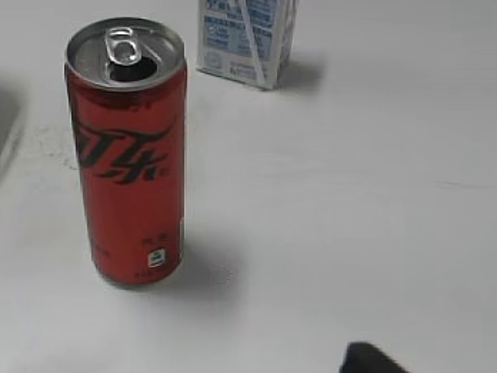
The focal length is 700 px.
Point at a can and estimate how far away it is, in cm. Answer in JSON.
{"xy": [124, 62], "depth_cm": 32.3}
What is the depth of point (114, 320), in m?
0.41
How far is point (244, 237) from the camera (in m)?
0.45
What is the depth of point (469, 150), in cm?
48.7
